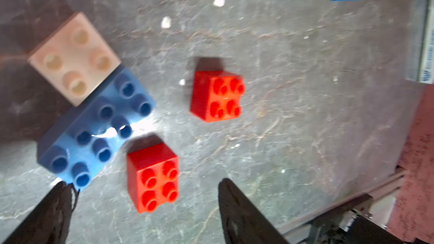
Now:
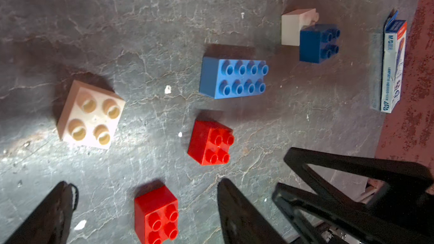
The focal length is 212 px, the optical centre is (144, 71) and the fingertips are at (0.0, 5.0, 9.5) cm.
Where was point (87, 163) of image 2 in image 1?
[64, 104]
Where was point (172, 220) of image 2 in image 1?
[171, 178]
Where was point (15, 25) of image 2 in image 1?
out of view
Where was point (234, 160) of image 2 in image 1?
[247, 120]
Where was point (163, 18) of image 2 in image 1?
out of view
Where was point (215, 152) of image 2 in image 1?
[222, 105]
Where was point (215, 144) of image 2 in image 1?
[221, 95]
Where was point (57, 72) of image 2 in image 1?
out of view
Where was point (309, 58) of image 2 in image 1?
out of view
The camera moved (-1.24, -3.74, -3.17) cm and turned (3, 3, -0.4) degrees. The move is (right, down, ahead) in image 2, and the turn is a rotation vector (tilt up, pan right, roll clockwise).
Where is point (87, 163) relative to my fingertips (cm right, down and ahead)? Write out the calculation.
Match in image 1: (64, 104)
Lens distortion: small, but non-square pixels can throw off triangulation
Depth by eye ≈ 15.2 cm
Right of the camera ≈ -4.1 cm
Down from the camera ≈ 6.2 cm
From the fingertips = (right, down, depth) - fingertips = (-4.1, 6.2, 15.2) - (0.0, 5.0, 9.5) = (-4.1, 1.2, 5.7) cm
Between the fingers? no
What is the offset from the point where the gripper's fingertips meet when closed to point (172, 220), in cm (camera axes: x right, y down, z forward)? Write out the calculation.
Match in image 1: (171, 178)
Lens distortion: small, but non-square pixels can throw off triangulation
Depth by eye ≈ 17.1 cm
Right of the camera ≈ 2.3 cm
Down from the camera ≈ 11.3 cm
From the fingertips = (right, down, depth) - fingertips = (2.3, 11.3, 17.1) - (0.0, 5.0, 9.5) = (2.3, 6.3, 7.6) cm
Between the fingers? no
